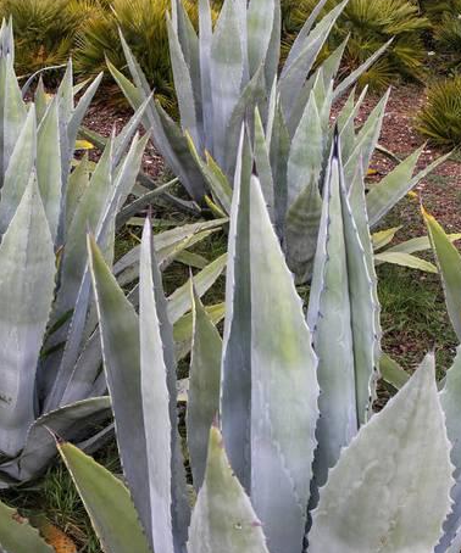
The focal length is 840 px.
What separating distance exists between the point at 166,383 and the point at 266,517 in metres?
0.22

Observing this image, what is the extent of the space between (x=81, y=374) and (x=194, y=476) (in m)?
0.66

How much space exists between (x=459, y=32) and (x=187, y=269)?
3256mm

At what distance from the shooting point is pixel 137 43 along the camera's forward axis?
163 inches

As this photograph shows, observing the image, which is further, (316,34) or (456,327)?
(316,34)

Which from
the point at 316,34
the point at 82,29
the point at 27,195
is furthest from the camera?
the point at 82,29

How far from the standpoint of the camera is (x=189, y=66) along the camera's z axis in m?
3.09

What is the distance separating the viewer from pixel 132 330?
114 centimetres

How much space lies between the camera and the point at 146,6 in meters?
4.19

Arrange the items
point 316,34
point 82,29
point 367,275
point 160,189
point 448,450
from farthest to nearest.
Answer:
1. point 82,29
2. point 316,34
3. point 160,189
4. point 367,275
5. point 448,450

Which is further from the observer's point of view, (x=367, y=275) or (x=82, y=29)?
(x=82, y=29)

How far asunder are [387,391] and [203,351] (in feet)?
4.02

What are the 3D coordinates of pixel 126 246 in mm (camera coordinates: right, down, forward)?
(-355, -102, 2861)

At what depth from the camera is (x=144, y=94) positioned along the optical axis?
120 inches

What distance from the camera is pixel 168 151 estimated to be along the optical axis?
9.86ft

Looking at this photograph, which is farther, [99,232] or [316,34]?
[316,34]

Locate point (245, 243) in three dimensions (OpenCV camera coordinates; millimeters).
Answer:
(17, -38, 964)

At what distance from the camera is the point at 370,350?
3.40 feet

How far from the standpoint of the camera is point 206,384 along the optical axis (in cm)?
113

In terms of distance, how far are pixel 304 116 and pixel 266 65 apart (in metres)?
0.71

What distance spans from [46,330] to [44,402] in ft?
0.56

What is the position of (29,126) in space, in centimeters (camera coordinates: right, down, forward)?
(-40, -30, 166)

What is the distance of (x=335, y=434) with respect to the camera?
1.04 meters
